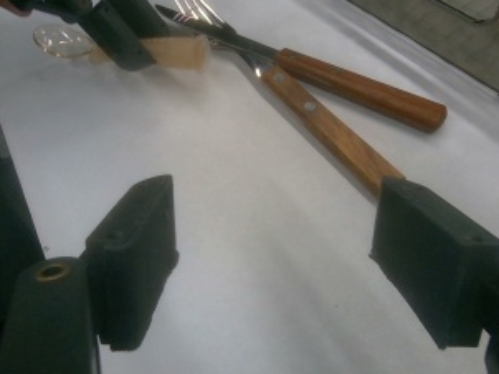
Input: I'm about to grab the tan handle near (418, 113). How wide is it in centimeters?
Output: About 1.5 centimetres across.
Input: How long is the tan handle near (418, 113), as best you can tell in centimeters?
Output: 9.6 centimetres, roughly.
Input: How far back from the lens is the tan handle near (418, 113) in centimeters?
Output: Around 18.0 centimetres.
